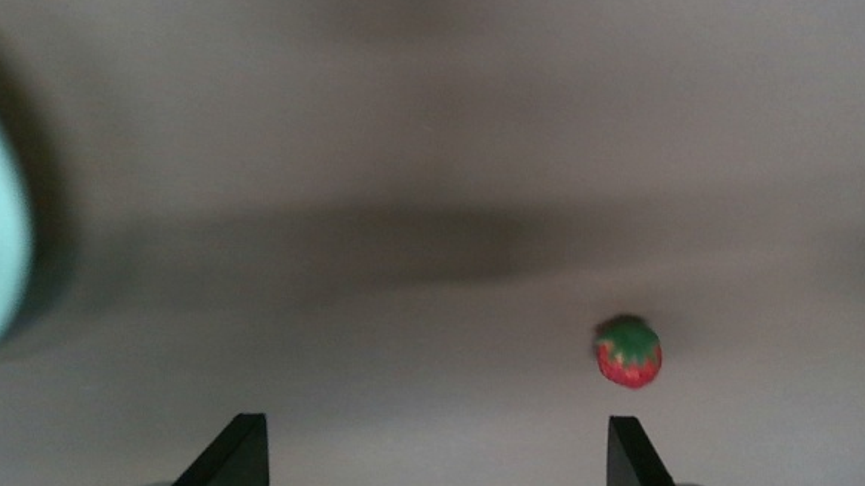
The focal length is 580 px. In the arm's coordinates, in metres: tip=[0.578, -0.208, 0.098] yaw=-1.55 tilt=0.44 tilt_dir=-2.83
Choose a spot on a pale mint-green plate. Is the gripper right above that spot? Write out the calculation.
Pale mint-green plate: pixel (14, 217)
Going straight down, the gripper lands at: (419, 238)
Gap right in the image: about -0.144 m
Gap up in the image: about 0.034 m
Image right, in the arm's axes = (cos(yaw), sin(yaw)) = (cos(-1.55), sin(-1.55)) = (0.021, -1.000)
Image up, in the arm's axes = (-sin(yaw), cos(yaw)) = (1.000, 0.021)
Move = gap right * image right + gap up * image up = -0.144 * (0.021, -1.000) + 0.034 * (1.000, 0.021) = (0.031, 0.145) m
Target = tip + move = (0.578, -0.208) + (0.031, 0.145) = (0.609, -0.063) m
Length of the move = sqrt(0.031^2 + 0.145^2) = 0.148 m
Lined up (within 0.02 m)? 0.148 >= 0.02, so no
